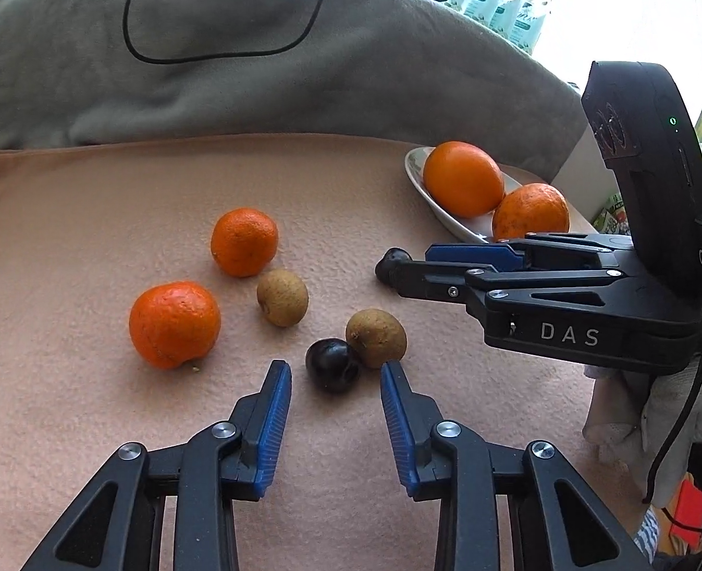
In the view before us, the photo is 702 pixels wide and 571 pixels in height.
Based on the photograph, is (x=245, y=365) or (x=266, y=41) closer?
(x=245, y=365)

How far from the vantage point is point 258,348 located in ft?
0.47

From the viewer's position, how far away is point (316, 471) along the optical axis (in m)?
0.11

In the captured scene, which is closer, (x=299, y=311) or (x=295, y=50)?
(x=299, y=311)

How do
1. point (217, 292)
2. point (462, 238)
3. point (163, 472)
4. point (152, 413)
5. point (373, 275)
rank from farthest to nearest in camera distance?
point (462, 238), point (373, 275), point (217, 292), point (152, 413), point (163, 472)

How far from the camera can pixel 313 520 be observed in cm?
9.4

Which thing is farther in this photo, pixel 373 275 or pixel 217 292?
pixel 373 275

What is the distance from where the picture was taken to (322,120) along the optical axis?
0.27 m

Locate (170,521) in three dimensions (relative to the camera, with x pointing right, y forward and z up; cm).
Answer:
(-6.4, 7.8, -8.5)

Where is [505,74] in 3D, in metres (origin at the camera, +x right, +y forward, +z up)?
(0.194, 0.298, 0.259)

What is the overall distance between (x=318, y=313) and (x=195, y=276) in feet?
0.23

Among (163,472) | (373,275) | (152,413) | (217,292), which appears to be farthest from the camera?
(373,275)

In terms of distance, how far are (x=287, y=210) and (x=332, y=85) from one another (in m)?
0.13

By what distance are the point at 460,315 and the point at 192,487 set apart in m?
0.17

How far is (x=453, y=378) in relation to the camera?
0.16m

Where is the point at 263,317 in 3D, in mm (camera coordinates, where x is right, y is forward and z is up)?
(-43, 154, -16)

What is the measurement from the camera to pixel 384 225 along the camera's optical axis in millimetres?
236

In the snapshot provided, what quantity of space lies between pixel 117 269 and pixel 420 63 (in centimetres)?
31.0

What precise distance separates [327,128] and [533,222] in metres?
0.20

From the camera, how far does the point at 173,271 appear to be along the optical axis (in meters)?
0.16

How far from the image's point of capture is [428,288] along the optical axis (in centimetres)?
14.6

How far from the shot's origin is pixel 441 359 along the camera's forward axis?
16.4cm

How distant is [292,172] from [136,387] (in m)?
0.20
